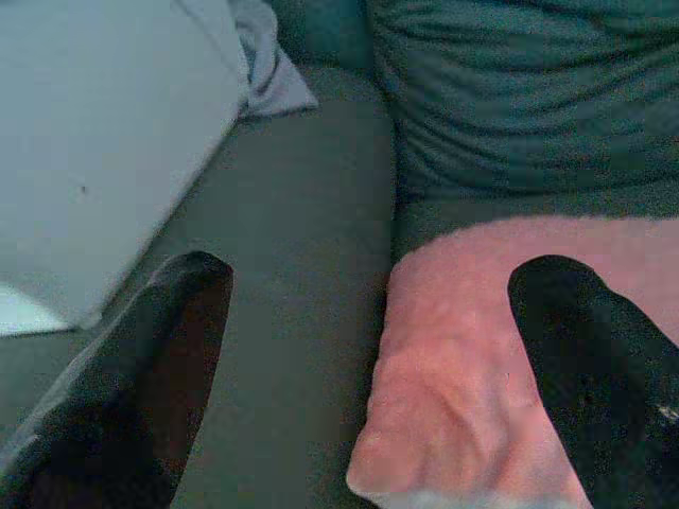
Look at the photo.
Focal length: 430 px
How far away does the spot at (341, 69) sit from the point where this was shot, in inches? Roughly 20.0 inches.
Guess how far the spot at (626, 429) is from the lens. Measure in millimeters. The spot at (626, 429) sits about 61 millimeters away.
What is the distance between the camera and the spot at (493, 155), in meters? 0.464 meters from the camera.
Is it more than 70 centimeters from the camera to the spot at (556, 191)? No.
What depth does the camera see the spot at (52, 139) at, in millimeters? 197 millimeters, roughly.
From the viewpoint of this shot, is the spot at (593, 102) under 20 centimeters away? No.
